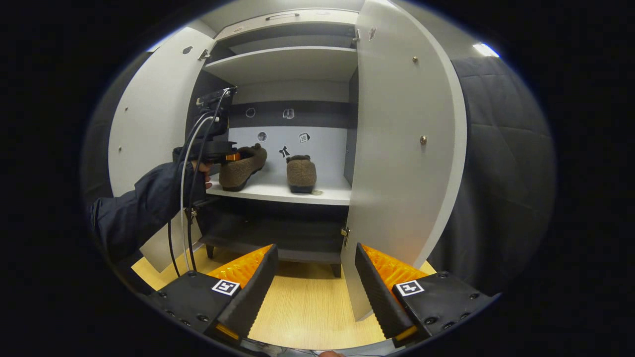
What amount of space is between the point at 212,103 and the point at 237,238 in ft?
1.491

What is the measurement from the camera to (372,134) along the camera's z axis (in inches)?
9.20

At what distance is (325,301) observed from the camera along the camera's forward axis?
1.093 ft

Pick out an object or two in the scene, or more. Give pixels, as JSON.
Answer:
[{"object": "wooden floor", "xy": [307, 312]}, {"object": "dark sleeve", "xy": [143, 208]}]

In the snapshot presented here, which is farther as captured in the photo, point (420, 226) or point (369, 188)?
point (369, 188)

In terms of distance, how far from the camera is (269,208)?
2.176 feet

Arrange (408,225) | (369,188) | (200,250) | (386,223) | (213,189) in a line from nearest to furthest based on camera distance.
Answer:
(408,225) < (386,223) < (369,188) < (213,189) < (200,250)

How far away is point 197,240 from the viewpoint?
0.375 m

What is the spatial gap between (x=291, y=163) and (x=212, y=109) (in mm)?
254

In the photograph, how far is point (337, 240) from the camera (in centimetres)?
47.7

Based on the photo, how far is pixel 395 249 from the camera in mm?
144

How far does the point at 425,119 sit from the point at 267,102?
0.639m

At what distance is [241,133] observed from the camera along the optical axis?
0.603 metres

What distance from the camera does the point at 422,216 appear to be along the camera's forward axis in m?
0.109

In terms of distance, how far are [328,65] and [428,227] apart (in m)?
0.584

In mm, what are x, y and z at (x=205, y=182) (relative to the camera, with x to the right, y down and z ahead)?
(-244, 1, 280)

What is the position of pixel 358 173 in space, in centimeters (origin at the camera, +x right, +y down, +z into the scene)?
(8.0, -1.9, 30.8)

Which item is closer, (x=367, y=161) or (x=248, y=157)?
(x=367, y=161)
